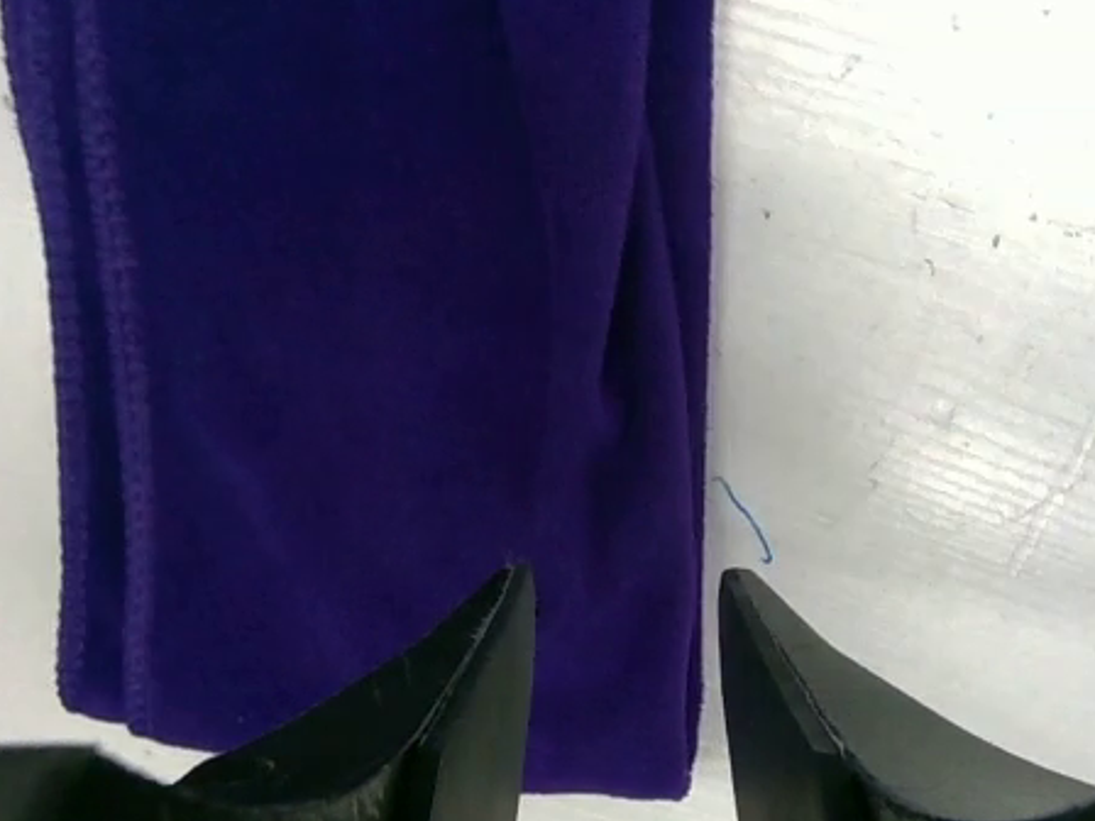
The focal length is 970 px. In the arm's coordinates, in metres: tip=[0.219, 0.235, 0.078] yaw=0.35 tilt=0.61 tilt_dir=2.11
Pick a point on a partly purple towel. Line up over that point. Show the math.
Partly purple towel: pixel (365, 133)
Where the gripper would land: (663, 487)
Offset right in the image ≈ -0.059 m
Offset up in the image ≈ 0.072 m
Image right, in the arm's axes = (cos(yaw), sin(yaw)) = (cos(0.35), sin(0.35)) = (0.939, 0.343)
Image up, in the arm's axes = (-sin(yaw), cos(yaw)) = (-0.343, 0.939)
Move = offset right × image right + offset up × image up = -0.059 × (0.939, 0.343) + 0.072 × (-0.343, 0.939) = (-0.080, 0.047) m
Goal = tip + move = (0.219, 0.235) + (-0.080, 0.047) = (0.139, 0.282) m
Distance to move = √((-0.080)² + 0.047²) = 0.093 m
Lined up before the move (within 0.02 m)? 0.093 ≥ 0.02, so no
